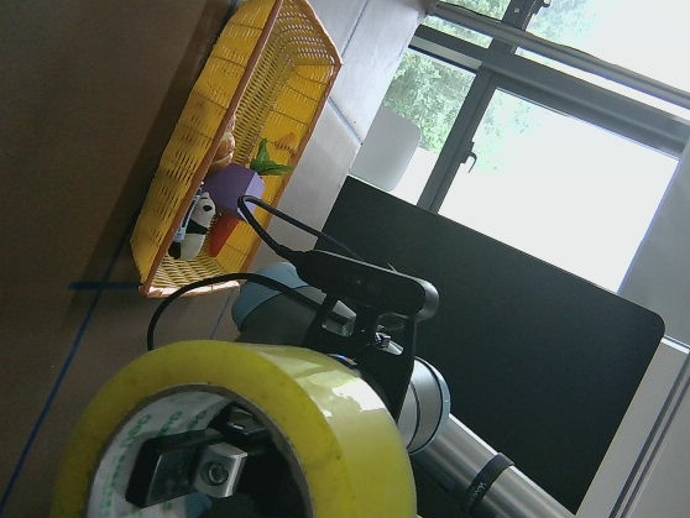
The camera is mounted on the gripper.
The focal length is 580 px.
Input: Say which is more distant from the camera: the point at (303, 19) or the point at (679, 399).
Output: The point at (679, 399).
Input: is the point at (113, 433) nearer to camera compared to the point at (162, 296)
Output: Yes.
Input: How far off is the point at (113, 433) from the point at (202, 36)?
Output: 54.4 cm.
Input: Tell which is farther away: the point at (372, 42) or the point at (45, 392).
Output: The point at (372, 42).
